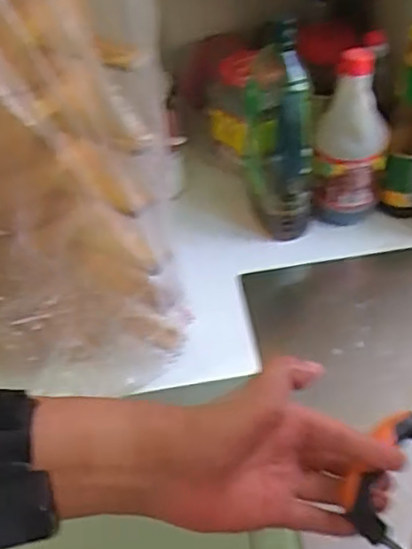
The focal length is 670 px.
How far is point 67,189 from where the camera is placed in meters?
0.588

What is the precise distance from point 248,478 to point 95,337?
0.321 m

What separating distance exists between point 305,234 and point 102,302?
0.334 meters

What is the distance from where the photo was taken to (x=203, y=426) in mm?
373

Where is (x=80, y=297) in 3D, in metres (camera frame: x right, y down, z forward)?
(-0.115, 0.022, 0.619)

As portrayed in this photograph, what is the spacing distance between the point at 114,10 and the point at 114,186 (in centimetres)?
13.3

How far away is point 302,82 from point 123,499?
531mm

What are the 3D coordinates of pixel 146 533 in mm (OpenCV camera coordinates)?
(-103, 447, 1138)

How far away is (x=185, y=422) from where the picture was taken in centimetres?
37.7

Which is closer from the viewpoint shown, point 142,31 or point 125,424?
point 125,424

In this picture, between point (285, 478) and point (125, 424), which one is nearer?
point (125, 424)

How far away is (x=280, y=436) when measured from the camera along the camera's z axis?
16.40 inches

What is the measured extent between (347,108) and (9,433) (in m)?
0.576

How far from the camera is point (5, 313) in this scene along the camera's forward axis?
0.577 meters

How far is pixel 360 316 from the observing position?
77.0cm

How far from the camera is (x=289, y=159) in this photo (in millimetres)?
809

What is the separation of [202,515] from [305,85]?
52.2 cm

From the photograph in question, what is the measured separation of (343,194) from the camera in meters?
0.836

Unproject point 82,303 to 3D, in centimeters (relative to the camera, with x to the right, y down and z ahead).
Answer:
(-11.4, 2.8, 62.2)

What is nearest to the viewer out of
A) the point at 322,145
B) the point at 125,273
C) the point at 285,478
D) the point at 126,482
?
the point at 126,482

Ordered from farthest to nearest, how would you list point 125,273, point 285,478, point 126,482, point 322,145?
point 322,145 → point 125,273 → point 285,478 → point 126,482

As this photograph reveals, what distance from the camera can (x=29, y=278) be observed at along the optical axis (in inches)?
22.62

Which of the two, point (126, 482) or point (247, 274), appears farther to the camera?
point (247, 274)
